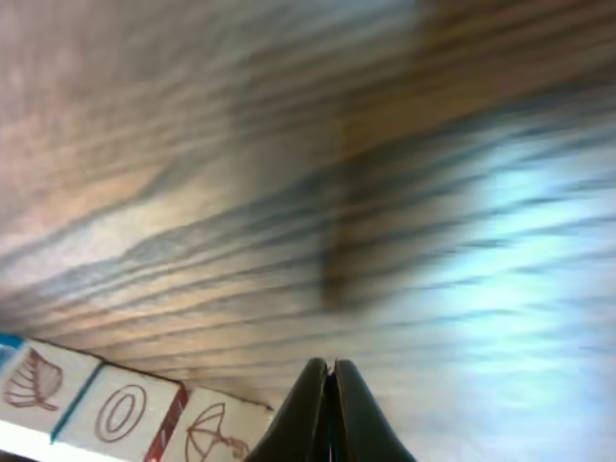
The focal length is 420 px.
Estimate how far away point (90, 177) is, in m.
0.09
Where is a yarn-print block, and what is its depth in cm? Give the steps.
Location: (119, 417)
Edges: (77, 406), (158, 433)
Apparent span = √((158 - 77)² + (433 - 406)²) = 85 px
Actual span ≈ 2.9 cm
Distance from the camera = focal length · actual span / apparent span = 420 · 2.9 / 85 = 14.3 cm
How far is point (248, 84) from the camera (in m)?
0.07
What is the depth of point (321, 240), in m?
0.09
